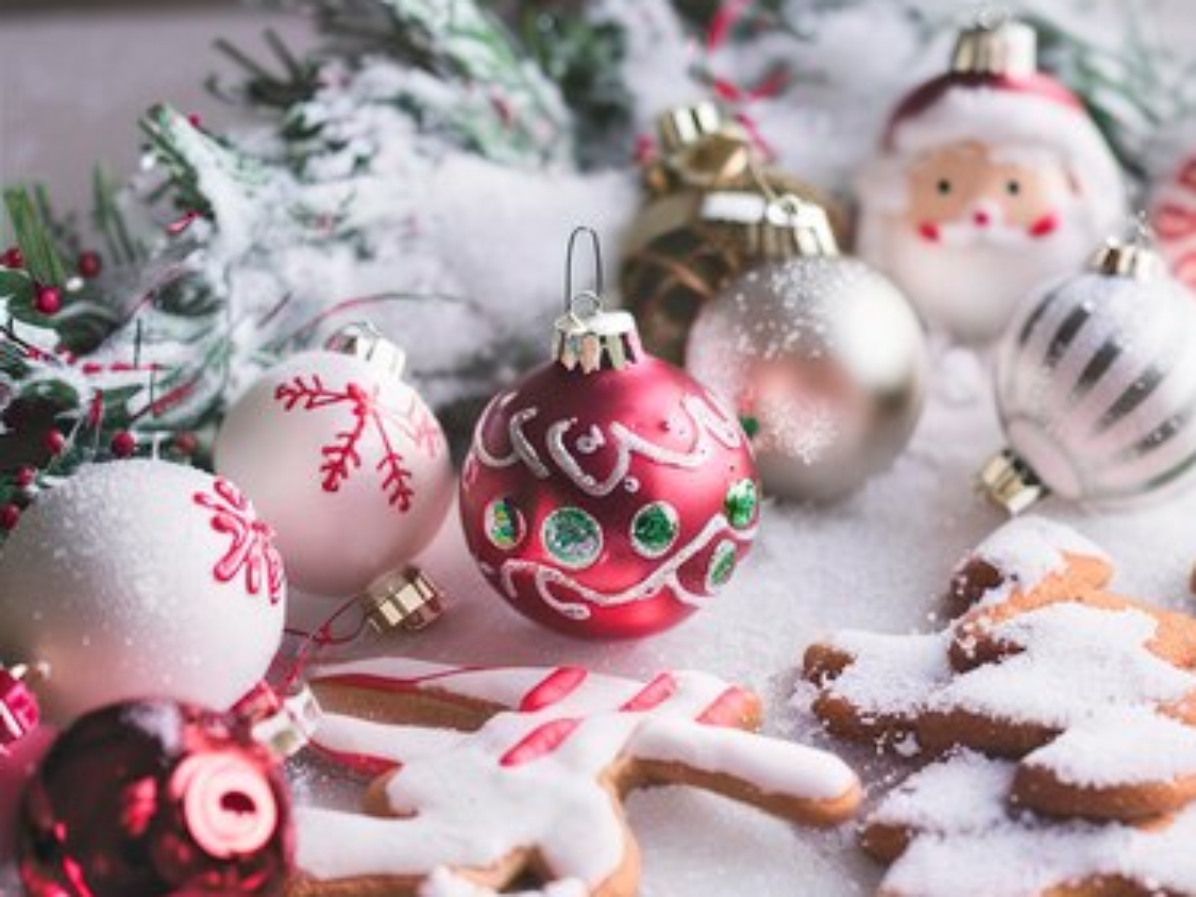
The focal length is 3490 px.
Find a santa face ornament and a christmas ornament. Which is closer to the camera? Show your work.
Santa face ornament: at (987, 186), depth ≈ 83.2 cm
Christmas ornament: at (607, 486), depth ≈ 71.3 cm
Depths: 71.3 < 83.2
Closer to the camera: christmas ornament
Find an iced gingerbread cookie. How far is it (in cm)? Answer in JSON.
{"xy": [527, 777], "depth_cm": 67.9}
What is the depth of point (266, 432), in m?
0.732
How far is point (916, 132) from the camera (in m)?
0.834
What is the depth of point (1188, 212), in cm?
85.1
